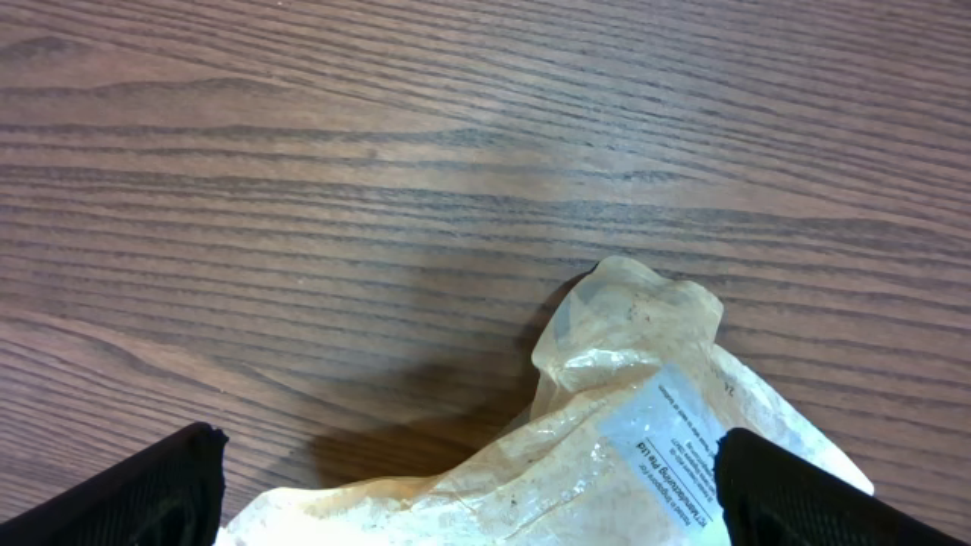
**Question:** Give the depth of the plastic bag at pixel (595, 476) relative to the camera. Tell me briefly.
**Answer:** Approximately 0.151 meters.

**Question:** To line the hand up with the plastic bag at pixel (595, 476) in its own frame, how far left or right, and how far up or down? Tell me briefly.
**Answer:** Move 0.035 meters right and 0.049 meters down.

